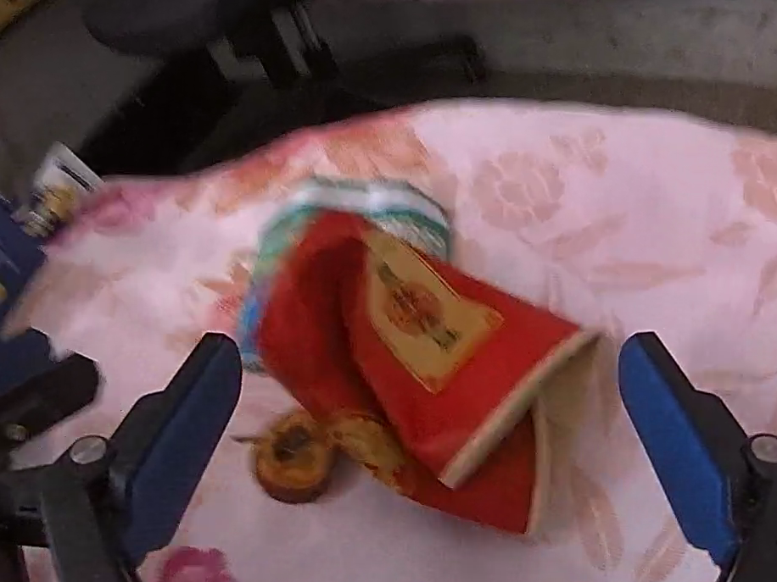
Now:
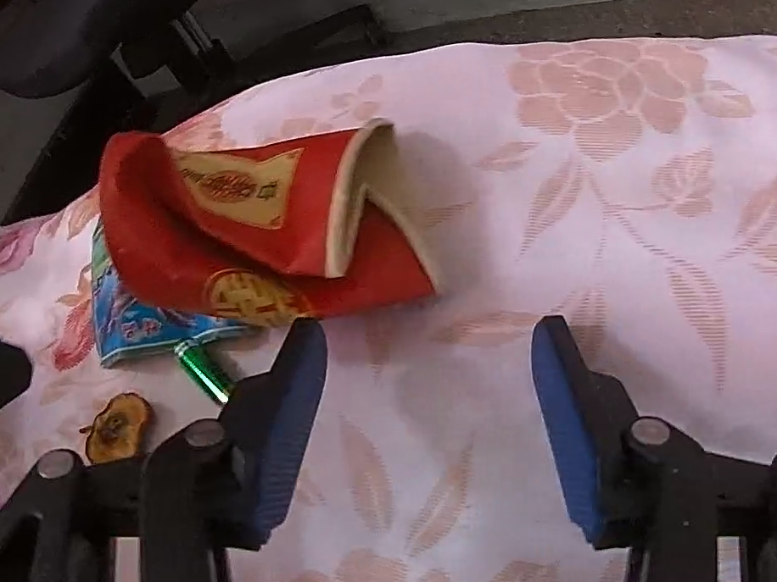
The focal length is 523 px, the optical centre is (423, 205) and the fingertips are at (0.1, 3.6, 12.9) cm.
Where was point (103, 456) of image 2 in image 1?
[277, 474]
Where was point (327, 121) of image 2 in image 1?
[553, 162]
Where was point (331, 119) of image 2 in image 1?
[557, 160]
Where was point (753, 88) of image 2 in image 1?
out of view
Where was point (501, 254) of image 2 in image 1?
[734, 320]
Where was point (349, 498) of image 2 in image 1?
[576, 539]
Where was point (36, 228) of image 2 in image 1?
[153, 192]
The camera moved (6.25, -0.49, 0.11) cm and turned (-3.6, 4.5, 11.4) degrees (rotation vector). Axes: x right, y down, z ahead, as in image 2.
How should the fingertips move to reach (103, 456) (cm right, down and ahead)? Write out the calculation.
Same point in image 1: (277, 474)
Lens distortion: too large to triangulate
Depth ≈ 12.6 cm
Right of the camera ≈ -10.0 cm
Down from the camera ≈ 7.8 cm
Offset = (right, down, depth) − fingertips = (-10.0, 7.8, 12.6) − (0.1, 3.6, 12.9) = (-10.1, 4.2, -0.3) cm
Between the fingers? no
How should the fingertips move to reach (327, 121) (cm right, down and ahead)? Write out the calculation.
Same point in image 1: (553, 162)
Lens distortion: small
With the camera's turn undone = (553, 162) rotated by (3.6, -4.5, -11.4) degrees = (497, 109)
Shift in x = 497 − 327 = 170 px
Pixels from centre = 497 − 423 = 74 px
Depth = (focal length × move right − pixels from centre × move ahead) ÷ shift = (523 × 6.25 − 74 × 0.11) ÷ 170 = (3268.75 − 8.14) ÷ 170 = 3260.61 ÷ 170 = 19.2 cm
Right of the camera = (x − centre x) × depth ÷ focal length = (327 − 423) × 19.2 ÷ 523 = -3.5 cm
Down from the camera = (y − centre y) × depth ÷ focal length = (121 − 205) × 19.2 ÷ 523 = -3.1 cm
Offset = (right, down, depth) − fingertips = (-3.5, -3.1, 19.2) − (0.1, 3.6, 12.9) = (-3.6, -6.7, 6.3) cm
Between the fingers? no
